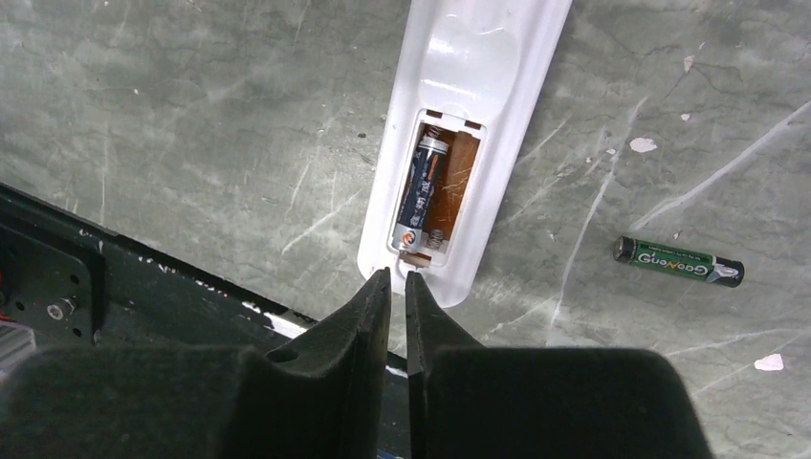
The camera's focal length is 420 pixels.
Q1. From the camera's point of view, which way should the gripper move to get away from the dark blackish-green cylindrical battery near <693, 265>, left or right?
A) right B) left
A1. B) left

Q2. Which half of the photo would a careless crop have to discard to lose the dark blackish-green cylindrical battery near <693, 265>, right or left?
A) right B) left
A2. A) right

